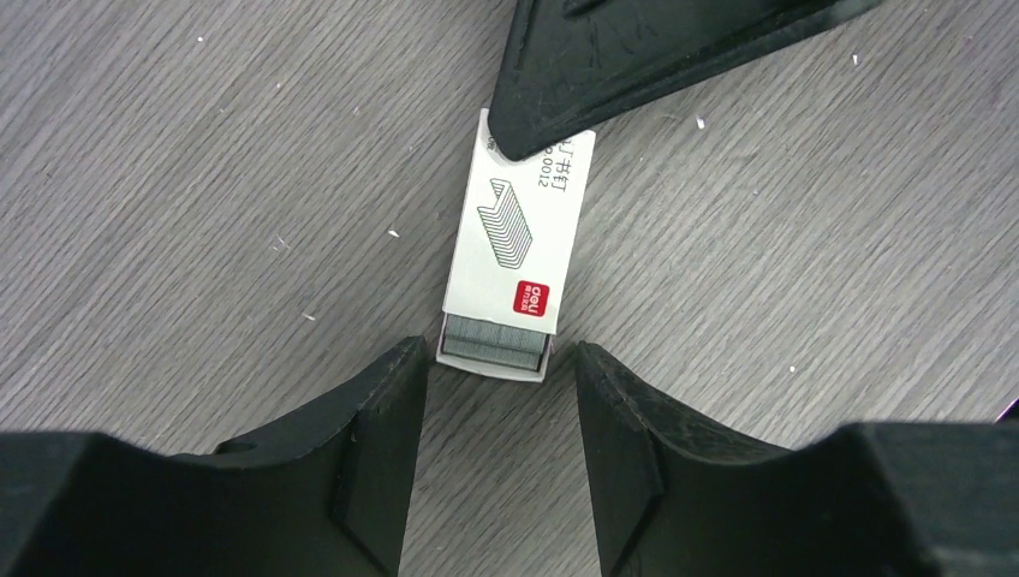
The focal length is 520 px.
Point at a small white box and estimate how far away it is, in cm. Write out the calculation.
Location: (525, 195)
Edge pixels: (458, 237), (569, 259)
Apparent size = sqrt((569 - 458)^2 + (259 - 237)^2) = 113 px
Physical size ≈ 3.0 cm
Depth = focal length * physical size / apparent size = 520 * 3.0 / 113 = 13.8 cm
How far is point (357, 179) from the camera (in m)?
0.150
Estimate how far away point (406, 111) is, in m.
0.150
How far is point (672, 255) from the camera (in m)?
0.153
